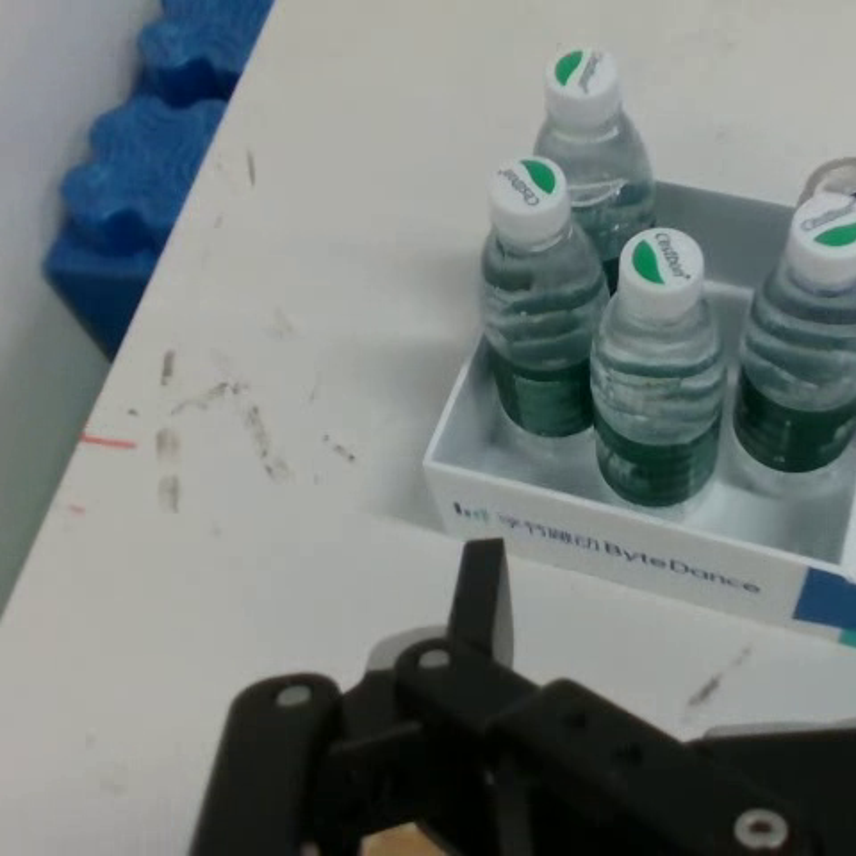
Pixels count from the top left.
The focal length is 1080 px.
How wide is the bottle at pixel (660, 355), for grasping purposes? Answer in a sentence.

The breadth of the bottle at pixel (660, 355) is about 0.056 m.

